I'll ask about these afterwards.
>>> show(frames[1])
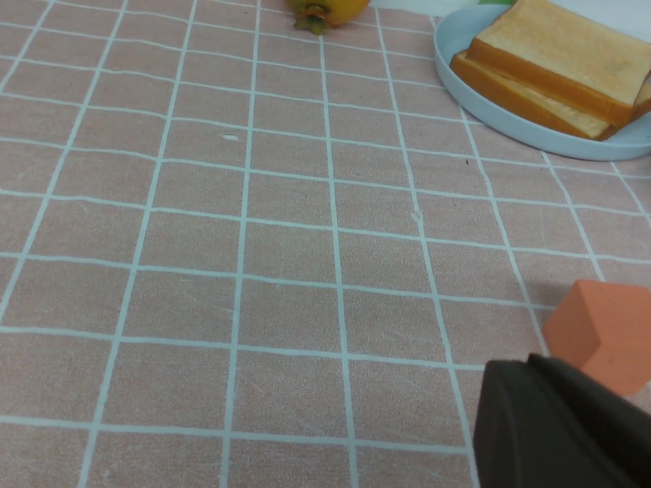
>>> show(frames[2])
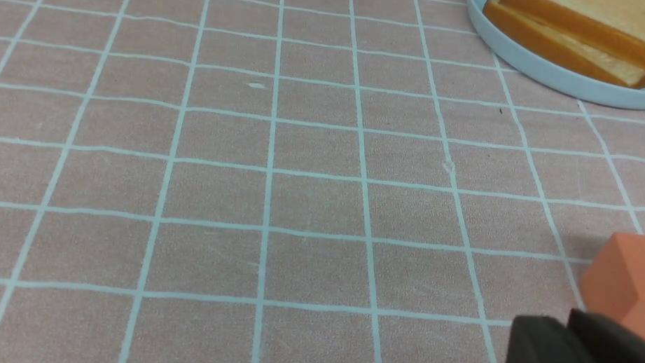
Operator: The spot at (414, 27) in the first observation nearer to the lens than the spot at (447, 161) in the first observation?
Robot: no
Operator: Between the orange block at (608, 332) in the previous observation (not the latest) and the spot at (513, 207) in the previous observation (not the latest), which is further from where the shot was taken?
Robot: the spot at (513, 207) in the previous observation (not the latest)
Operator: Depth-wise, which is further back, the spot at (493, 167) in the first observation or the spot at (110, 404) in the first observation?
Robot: the spot at (493, 167) in the first observation
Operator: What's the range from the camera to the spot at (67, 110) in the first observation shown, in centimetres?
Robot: 33.5 centimetres
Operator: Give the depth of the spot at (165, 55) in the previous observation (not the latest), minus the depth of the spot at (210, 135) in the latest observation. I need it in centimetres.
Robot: 8.1 centimetres
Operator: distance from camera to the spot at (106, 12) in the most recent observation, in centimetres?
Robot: 37.9 centimetres
